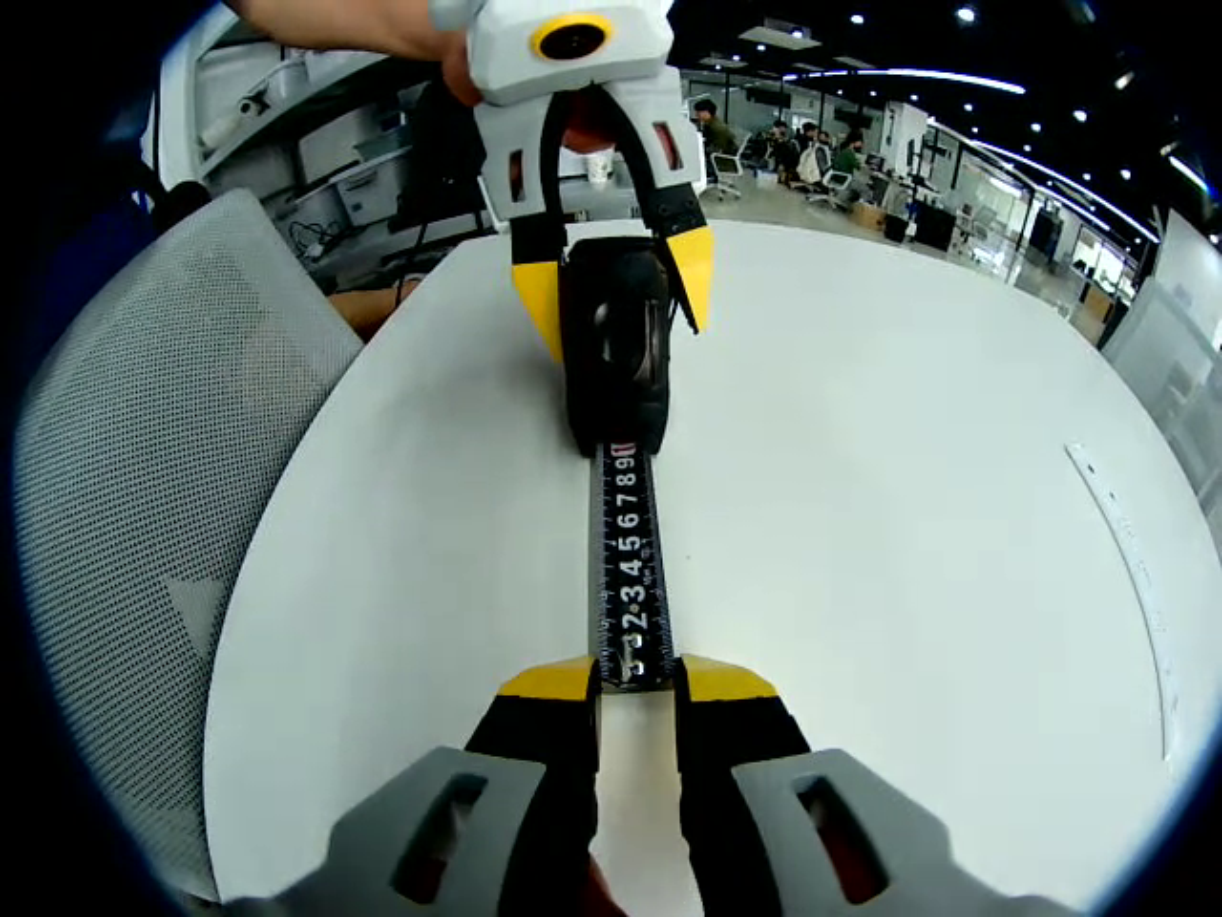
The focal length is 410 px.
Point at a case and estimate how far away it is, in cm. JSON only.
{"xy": [621, 365], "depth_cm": 15.8}
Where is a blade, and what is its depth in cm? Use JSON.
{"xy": [632, 566], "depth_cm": 13.5}
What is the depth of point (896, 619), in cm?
12.6
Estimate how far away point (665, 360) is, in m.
0.160
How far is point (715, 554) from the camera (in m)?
0.151
